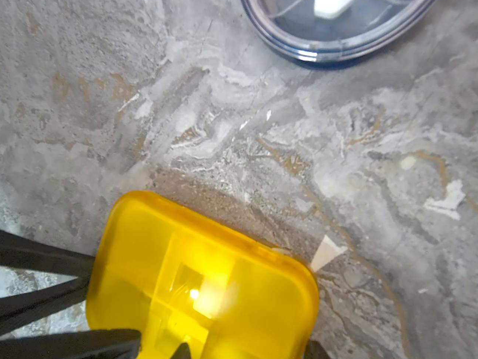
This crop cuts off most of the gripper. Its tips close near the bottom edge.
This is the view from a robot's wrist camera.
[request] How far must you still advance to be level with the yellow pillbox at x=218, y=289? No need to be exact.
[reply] 14 millimeters
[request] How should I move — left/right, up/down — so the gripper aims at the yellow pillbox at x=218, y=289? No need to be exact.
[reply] Left by 14 millimeters; up by 18 millimeters
